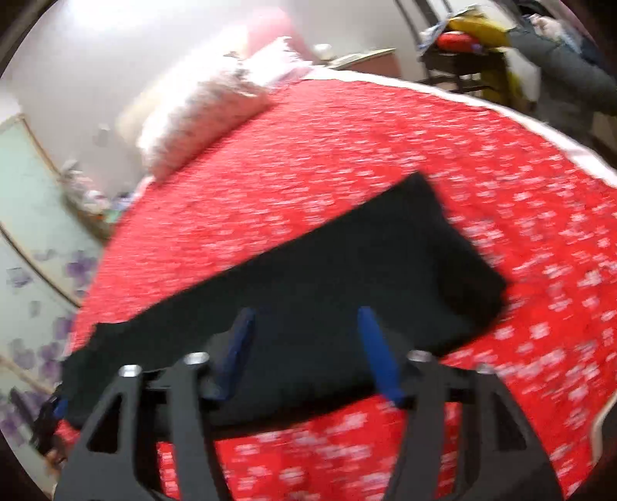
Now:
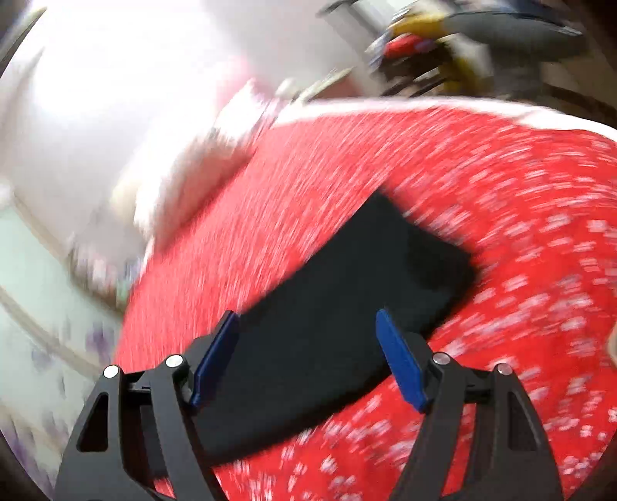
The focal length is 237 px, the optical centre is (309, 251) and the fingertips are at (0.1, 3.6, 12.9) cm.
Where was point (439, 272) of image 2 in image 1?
[465, 289]
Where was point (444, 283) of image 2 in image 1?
[468, 304]
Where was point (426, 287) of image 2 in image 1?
[447, 305]
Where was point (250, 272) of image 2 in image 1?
[246, 227]
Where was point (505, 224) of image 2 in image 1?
[542, 260]
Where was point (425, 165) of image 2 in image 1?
[466, 164]
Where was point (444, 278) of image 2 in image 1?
[469, 298]
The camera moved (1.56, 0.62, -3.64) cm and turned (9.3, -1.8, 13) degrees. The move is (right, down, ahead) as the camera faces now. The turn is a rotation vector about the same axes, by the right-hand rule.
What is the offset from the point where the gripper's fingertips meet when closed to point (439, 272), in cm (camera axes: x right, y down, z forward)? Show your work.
Match in image 1: (465, 289)
Lens distortion: too large to triangulate
Estimated depth: about 16.5 cm
Right of the camera: about 10.2 cm
Down from the camera: about 1.7 cm
From the fingertips = (right, down, depth) - fingertips = (10.2, 1.7, 16.5) - (0.1, 3.6, 12.9) = (10.1, -1.9, 3.6) cm
Would the fingertips close on that exact spot? no
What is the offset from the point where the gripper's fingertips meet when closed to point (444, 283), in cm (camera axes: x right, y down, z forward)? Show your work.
Match in image 1: (468, 304)
Lens distortion: too large to triangulate
Estimated depth: about 15.6 cm
Right of the camera: about 10.2 cm
Down from the camera: about 2.4 cm
From the fingertips = (right, down, depth) - fingertips = (10.2, 2.4, 15.6) - (0.1, 3.6, 12.9) = (10.1, -1.2, 2.7) cm
Would the fingertips close on that exact spot? no
